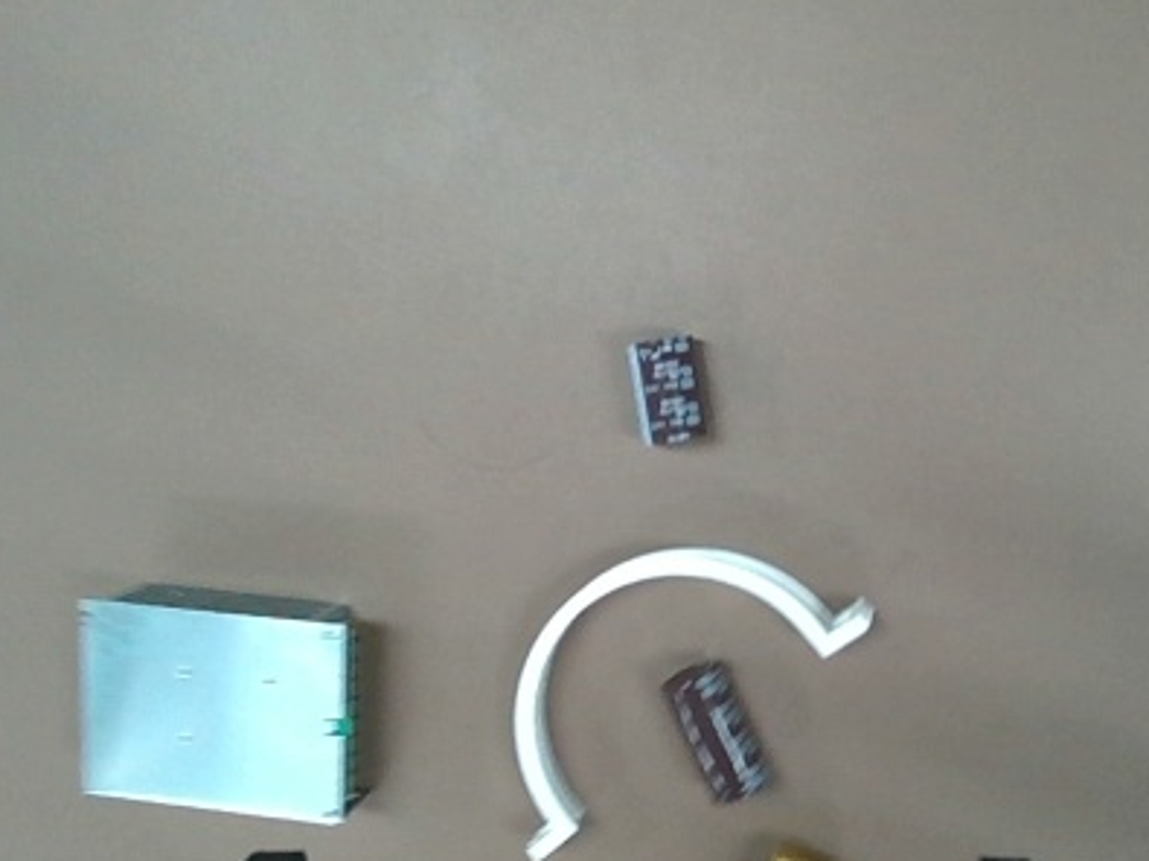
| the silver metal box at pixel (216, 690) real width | 135 mm |
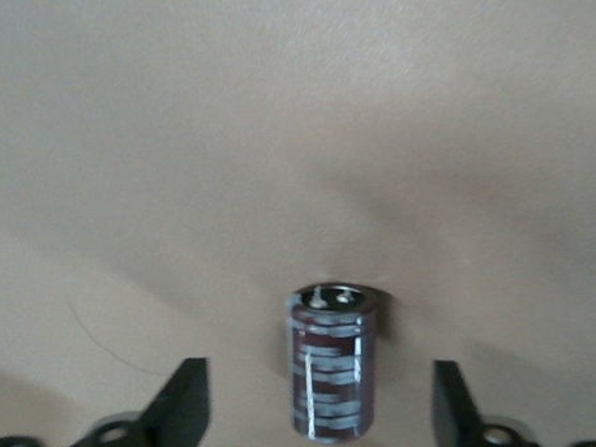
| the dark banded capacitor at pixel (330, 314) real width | 27 mm |
